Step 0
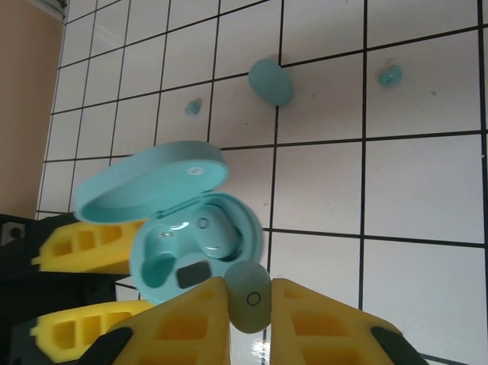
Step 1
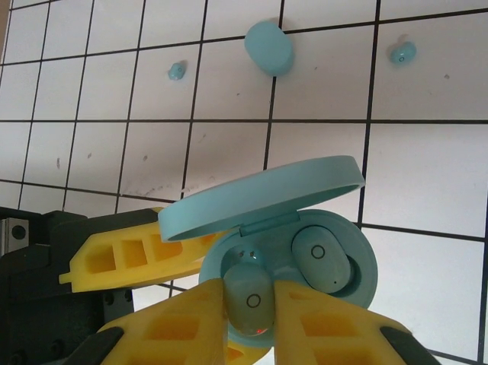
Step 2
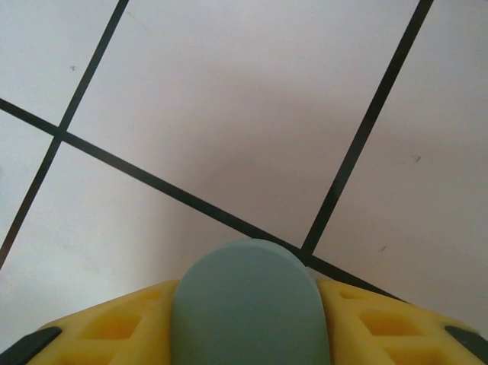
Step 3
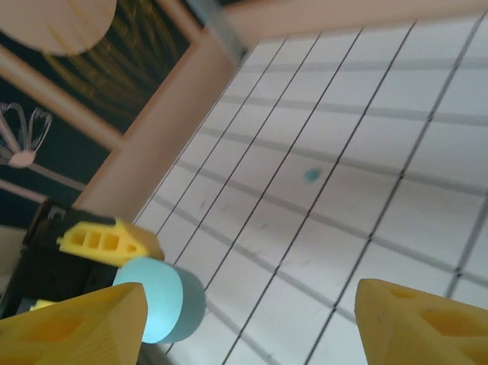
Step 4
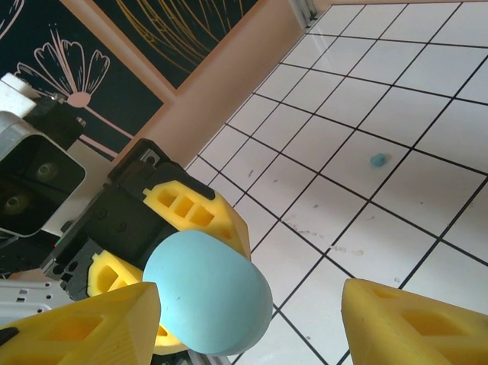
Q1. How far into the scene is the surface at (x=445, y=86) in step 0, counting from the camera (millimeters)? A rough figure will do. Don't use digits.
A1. two hundred eighty-two millimetres

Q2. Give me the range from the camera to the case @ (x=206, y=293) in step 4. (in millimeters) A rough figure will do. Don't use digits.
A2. one hundred fourteen millimetres

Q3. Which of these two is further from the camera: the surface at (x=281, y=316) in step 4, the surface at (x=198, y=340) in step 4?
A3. the surface at (x=281, y=316) in step 4

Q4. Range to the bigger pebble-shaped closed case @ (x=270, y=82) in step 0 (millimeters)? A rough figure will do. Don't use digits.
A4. three hundred forty-eight millimetres

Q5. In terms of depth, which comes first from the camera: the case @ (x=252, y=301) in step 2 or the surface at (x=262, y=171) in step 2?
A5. the case @ (x=252, y=301) in step 2

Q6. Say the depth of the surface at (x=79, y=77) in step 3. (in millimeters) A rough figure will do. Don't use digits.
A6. six hundred thirty-eight millimetres

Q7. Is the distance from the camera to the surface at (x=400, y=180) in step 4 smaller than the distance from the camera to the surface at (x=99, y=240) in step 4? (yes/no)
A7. no

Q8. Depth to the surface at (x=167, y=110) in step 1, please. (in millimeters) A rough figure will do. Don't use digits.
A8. three hundred eighty millimetres

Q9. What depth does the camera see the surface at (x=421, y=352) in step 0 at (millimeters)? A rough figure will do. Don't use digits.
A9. two hundred sixty-three millimetres

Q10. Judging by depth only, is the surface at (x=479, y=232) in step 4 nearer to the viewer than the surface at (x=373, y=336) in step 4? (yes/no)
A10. no

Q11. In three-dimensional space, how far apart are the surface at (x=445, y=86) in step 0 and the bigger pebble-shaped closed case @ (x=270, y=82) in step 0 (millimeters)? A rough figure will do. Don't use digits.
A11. one hundred seventy-five millimetres

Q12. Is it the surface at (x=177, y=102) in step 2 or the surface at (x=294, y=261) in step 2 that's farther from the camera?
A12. the surface at (x=177, y=102) in step 2

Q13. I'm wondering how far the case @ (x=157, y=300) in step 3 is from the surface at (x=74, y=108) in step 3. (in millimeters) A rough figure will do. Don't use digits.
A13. six hundred thirty millimetres

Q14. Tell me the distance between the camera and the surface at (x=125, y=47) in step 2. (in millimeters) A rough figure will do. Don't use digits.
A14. one hundred eleven millimetres

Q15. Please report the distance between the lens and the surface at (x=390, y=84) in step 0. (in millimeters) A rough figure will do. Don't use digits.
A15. three hundred six millimetres

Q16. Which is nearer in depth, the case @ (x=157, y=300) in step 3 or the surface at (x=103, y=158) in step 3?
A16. the case @ (x=157, y=300) in step 3

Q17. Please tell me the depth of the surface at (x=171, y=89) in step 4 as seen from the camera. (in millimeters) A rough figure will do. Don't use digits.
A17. six hundred ninety-six millimetres

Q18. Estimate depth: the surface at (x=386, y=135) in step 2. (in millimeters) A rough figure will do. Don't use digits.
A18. ninety-five millimetres

